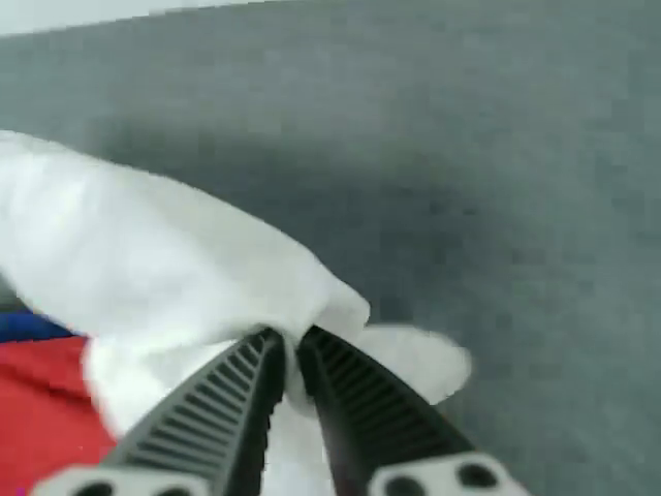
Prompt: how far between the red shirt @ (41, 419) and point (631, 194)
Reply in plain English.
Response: Around 404 mm, point to point.

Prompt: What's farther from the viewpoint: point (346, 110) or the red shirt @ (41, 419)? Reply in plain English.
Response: Point (346, 110) is the more distant one.

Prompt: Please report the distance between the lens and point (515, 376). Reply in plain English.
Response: It's about 304 mm away.

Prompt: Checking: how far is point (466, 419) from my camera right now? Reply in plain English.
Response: Its depth is about 300 mm.

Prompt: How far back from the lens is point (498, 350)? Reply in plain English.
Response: Approximately 308 mm.

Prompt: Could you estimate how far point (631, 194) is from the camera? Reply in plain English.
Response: I'd estimate 327 mm.

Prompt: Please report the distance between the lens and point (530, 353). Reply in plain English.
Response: 306 mm, roughly.

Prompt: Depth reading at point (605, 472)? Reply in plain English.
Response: I'd estimate 290 mm.

